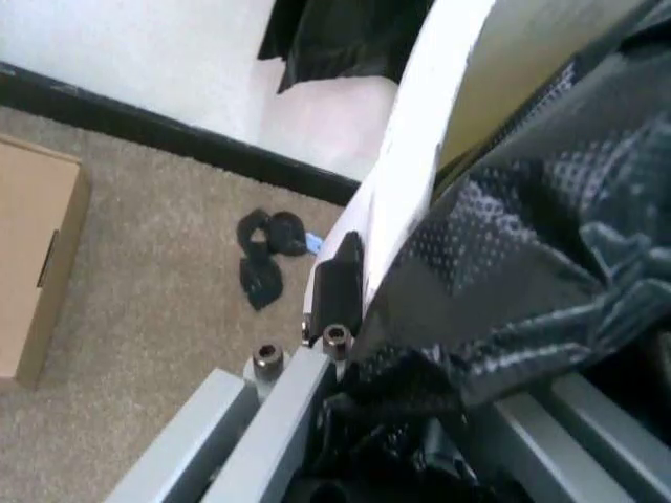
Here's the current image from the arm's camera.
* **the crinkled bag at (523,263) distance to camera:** 5.3 centimetres
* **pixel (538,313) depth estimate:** 5.0 centimetres
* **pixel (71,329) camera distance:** 37.4 centimetres
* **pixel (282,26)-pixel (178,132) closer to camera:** Pixel (282,26)
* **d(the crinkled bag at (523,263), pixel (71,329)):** 45.8 centimetres
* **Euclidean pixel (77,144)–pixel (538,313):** 55.2 centimetres
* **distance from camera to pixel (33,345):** 31.9 centimetres
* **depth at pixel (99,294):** 39.9 centimetres
